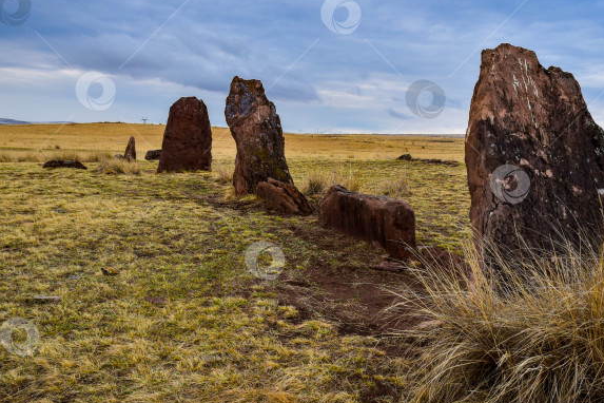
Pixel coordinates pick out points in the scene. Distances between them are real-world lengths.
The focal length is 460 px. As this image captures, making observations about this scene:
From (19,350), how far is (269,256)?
327 centimetres

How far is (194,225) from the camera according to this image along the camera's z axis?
26.5 ft

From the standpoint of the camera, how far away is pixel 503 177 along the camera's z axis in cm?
478

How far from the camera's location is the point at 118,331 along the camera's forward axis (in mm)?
4020

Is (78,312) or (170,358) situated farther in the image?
(78,312)

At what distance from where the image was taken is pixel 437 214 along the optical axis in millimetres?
9407

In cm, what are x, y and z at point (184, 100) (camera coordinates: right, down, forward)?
(-396, -342, 1581)

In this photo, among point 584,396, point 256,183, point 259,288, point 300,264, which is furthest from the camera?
point 256,183

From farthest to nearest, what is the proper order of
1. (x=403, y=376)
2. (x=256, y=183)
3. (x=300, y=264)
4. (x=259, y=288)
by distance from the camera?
(x=256, y=183) → (x=300, y=264) → (x=259, y=288) → (x=403, y=376)

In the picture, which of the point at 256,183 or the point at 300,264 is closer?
the point at 300,264

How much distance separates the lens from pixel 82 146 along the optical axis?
36.2m

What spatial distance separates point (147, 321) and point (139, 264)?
1.89m

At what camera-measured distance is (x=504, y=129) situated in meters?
5.01

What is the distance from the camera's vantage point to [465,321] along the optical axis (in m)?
3.28

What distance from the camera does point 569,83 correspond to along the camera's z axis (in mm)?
5752

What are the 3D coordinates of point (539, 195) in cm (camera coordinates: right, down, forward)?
(255, -6, 483)

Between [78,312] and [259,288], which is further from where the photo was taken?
[259,288]

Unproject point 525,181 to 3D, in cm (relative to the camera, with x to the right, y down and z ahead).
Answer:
(239, -21, 481)

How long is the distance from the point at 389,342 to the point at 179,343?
68.1 inches

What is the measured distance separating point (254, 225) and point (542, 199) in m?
4.84

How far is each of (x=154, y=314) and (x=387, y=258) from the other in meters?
3.29

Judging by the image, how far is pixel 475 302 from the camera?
131 inches

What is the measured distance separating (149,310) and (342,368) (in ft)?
6.80
